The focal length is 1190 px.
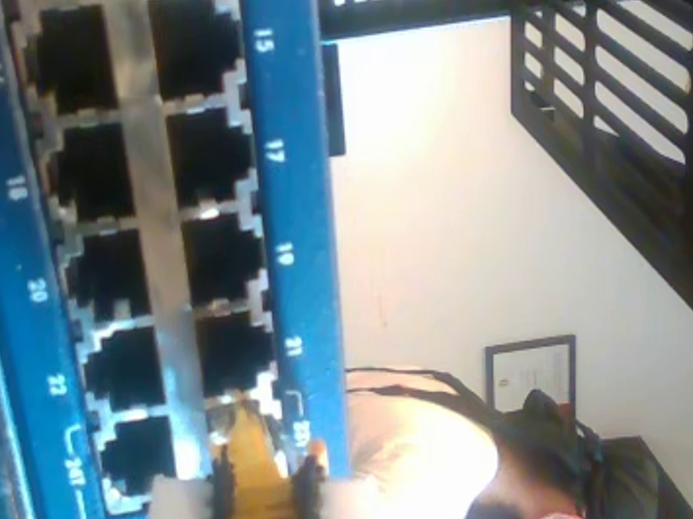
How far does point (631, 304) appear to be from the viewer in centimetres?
364.0

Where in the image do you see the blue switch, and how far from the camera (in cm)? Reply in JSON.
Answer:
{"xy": [280, 75], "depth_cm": 14.0}

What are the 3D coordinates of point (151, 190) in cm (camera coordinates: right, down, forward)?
(-2.3, -0.8, 14.3)

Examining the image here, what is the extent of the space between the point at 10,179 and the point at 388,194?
3077 millimetres

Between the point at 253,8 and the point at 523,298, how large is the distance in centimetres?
339.0

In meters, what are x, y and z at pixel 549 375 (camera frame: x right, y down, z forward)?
(0.648, 0.370, 3.882)

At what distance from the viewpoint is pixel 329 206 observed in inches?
5.89

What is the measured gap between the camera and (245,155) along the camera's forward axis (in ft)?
0.473

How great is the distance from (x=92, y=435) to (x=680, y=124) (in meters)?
0.309

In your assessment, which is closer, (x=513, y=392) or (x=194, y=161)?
(x=194, y=161)

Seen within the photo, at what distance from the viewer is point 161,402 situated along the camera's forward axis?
15.7 centimetres

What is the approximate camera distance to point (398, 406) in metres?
1.970

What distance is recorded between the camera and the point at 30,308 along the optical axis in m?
0.146

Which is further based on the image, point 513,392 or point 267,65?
point 513,392

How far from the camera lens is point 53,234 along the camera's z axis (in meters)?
0.143

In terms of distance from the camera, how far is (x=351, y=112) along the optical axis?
10.081 feet

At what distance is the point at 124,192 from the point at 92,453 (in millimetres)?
38

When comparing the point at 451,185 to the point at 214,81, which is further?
the point at 451,185
